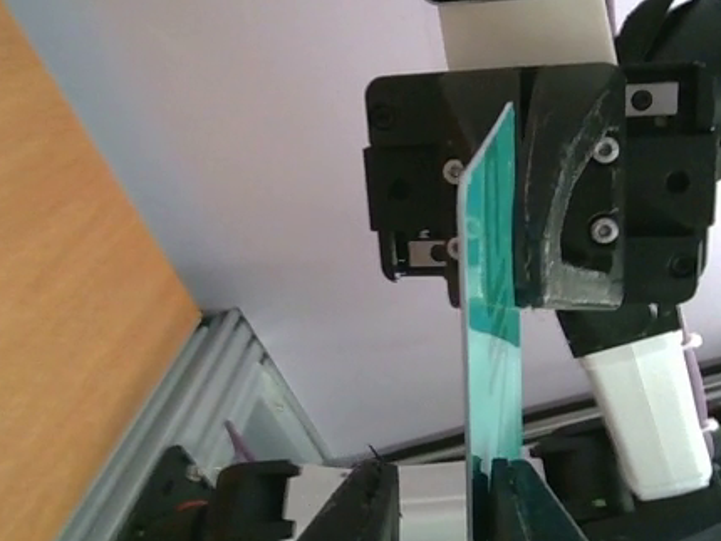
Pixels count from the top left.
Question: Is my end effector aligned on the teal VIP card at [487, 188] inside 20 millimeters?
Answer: no

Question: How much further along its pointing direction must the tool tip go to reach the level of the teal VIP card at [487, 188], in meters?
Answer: ~0.019 meters

